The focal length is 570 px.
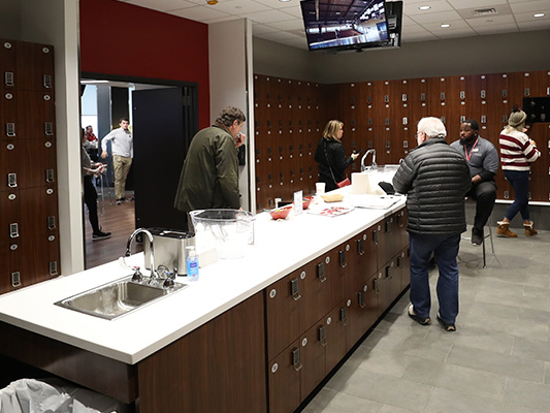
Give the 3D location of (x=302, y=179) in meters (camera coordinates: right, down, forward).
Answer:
(0.50, -0.48, 10.00)

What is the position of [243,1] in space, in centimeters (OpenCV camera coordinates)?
(-35, -231, 641)

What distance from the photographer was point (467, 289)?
206 inches

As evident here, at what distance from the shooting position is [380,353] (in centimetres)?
378

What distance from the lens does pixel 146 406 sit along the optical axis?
1923 mm

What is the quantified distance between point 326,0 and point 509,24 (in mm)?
4561

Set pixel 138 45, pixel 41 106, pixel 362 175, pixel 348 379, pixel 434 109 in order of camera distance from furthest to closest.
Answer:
pixel 434 109 → pixel 138 45 → pixel 362 175 → pixel 41 106 → pixel 348 379

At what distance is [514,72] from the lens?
8613 millimetres

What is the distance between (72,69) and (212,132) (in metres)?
1.25

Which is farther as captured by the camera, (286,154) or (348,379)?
(286,154)

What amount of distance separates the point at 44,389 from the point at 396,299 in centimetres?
347

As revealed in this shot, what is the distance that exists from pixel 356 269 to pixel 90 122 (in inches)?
504

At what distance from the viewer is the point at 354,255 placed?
3.74 m

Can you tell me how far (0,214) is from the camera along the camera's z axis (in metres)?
4.30

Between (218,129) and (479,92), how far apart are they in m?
5.72

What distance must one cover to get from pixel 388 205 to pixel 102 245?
14.2 feet

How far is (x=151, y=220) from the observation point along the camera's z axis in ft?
24.9

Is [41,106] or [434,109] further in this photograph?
[434,109]

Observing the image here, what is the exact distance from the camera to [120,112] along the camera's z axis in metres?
13.9

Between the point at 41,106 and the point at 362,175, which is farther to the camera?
the point at 362,175

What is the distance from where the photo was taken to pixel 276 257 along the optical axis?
2.95m

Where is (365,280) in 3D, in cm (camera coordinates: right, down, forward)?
(65, 52, 398)

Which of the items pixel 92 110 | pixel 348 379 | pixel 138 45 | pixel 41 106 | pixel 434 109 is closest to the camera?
pixel 348 379
